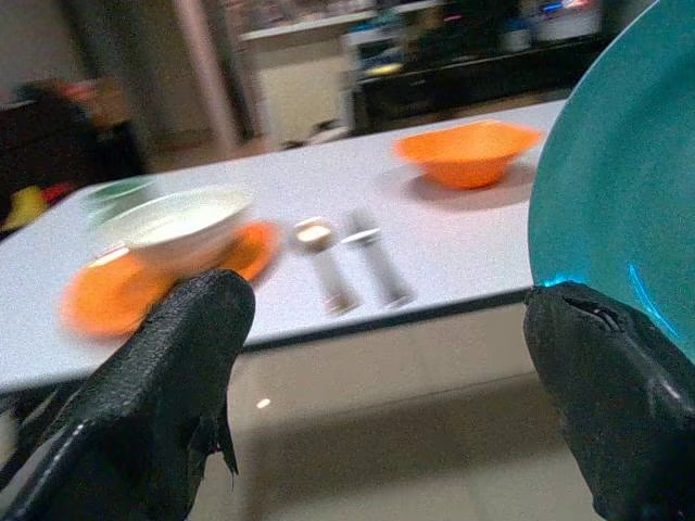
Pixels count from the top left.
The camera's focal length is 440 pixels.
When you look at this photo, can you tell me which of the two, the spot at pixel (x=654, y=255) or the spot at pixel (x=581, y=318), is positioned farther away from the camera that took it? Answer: the spot at pixel (x=654, y=255)
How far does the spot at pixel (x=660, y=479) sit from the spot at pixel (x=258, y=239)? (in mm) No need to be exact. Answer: 458 millimeters
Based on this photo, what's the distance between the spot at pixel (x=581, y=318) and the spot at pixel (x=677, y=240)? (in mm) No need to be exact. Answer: 107 millimeters
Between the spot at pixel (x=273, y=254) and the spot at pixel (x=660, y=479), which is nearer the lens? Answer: the spot at pixel (x=660, y=479)
